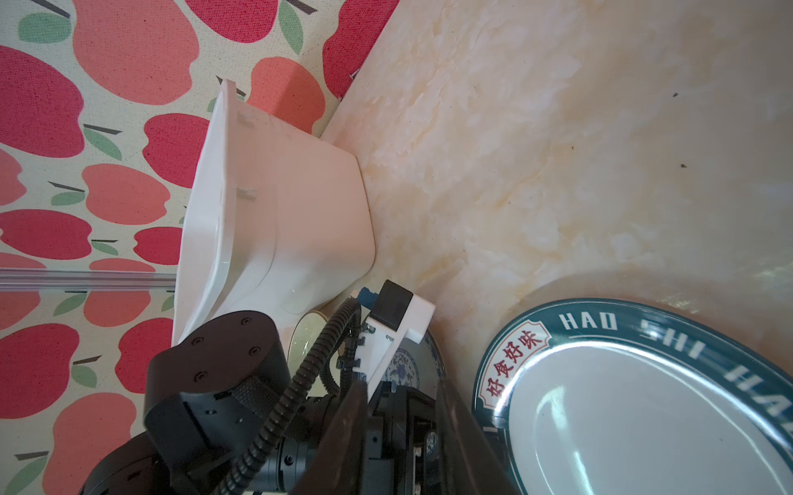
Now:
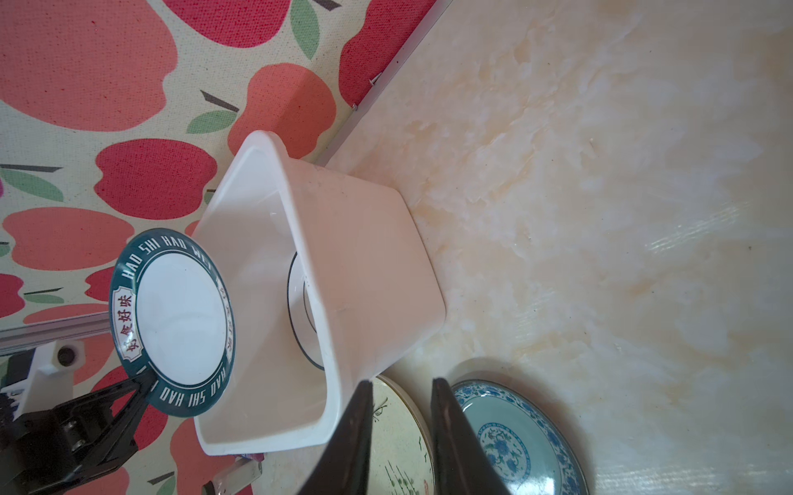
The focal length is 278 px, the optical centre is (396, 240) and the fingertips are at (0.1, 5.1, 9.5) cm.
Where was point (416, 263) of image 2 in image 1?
[351, 206]
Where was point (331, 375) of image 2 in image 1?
[219, 234]
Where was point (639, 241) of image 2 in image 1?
[502, 160]
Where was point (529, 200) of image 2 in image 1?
[435, 144]
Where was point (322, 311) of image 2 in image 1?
[224, 185]
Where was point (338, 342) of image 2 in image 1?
[230, 212]
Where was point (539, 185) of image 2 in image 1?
[441, 130]
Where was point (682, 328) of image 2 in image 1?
[528, 230]
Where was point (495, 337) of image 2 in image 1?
[405, 269]
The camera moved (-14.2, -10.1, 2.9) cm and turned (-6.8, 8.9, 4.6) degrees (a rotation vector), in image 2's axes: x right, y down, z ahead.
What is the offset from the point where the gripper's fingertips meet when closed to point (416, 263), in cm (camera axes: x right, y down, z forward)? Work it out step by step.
Match in image 1: (351, 206)
Lens distortion: small
Without the rotation = (351, 206) rotated by (6.8, -8.9, -4.6) degrees = (299, 176)
Disparity in x = 299 - 416 = -117 px
Pixels from centre = 299 - 396 = -97 px
Depth = (focal length * move right - pixels from centre * move ahead) / disparity = (278 * (-14.2) - (-97) * 2.9) / (-117) = (-3947.6 - (-281.3)) / (-117) = -3666.3 / (-117) = 31.3 cm
Right of the camera ~ 2.2 cm
Down from the camera ~ 2.4 cm
From the fingertips = (right, down, depth) - fingertips = (2.2, 2.4, 31.3) - (0.1, 5.1, 9.5) = (2.1, -2.7, 21.8) cm
If I closed now, would that point be between the fingertips? no
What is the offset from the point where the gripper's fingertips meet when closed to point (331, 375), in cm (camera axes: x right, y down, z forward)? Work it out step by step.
Match in image 1: (219, 234)
Lens distortion: small
Without the rotation = (219, 234) rotated by (6.8, -8.9, -4.6) degrees = (148, 216)
Disparity in x = 148 - 331 = -183 px
Pixels from centre = 148 - 396 = -248 px
Depth = (focal length * move right - pixels from centre * move ahead) / disparity = (278 * (-14.2) - (-248) * 2.9) / (-183) = (-3947.6 - (-719.2)) / (-183) = -3228.4 / (-183) = 17.6 cm
Right of the camera ~ -4.2 cm
Down from the camera ~ 8.0 cm
From the fingertips = (right, down, depth) - fingertips = (-4.2, 8.0, 17.6) - (0.1, 5.1, 9.5) = (-4.3, 2.9, 8.1) cm
If I closed now, would that point be between the fingertips? no
